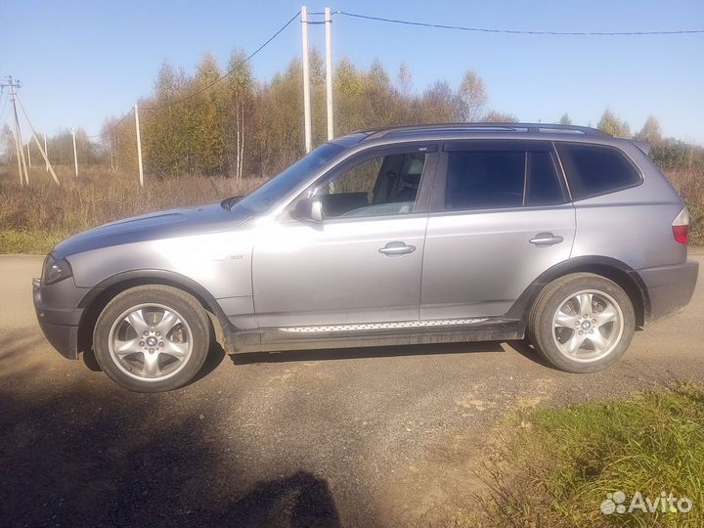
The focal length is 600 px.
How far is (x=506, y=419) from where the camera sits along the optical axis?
153 inches

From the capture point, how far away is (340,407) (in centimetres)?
414

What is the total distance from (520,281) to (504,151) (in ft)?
3.40

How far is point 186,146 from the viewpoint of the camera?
1438 inches

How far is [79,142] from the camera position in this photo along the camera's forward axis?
239 ft

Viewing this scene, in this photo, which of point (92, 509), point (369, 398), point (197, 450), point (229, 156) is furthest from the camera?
point (229, 156)

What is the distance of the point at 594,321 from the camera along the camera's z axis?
15.6ft

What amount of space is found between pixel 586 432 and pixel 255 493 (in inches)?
76.8

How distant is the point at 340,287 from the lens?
173 inches

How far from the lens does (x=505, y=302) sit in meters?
4.66

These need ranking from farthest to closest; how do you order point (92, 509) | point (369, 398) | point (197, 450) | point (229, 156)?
point (229, 156)
point (369, 398)
point (197, 450)
point (92, 509)

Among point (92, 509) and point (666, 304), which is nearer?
point (92, 509)

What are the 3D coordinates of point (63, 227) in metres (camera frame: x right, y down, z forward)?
(-5.68, -0.72, 11.89)

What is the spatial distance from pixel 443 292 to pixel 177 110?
116 feet

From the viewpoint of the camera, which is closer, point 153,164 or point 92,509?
point 92,509

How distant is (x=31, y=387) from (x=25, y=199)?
944cm

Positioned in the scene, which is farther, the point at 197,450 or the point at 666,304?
the point at 666,304

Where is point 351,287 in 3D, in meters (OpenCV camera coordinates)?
(0.00, 0.17, 4.41)

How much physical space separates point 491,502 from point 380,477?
596mm

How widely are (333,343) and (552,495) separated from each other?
1.96 meters

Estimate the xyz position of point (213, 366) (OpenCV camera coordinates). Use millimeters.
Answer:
(-1121, 828, 4898)

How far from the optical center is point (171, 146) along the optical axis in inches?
1454

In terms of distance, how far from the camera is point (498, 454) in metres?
3.46
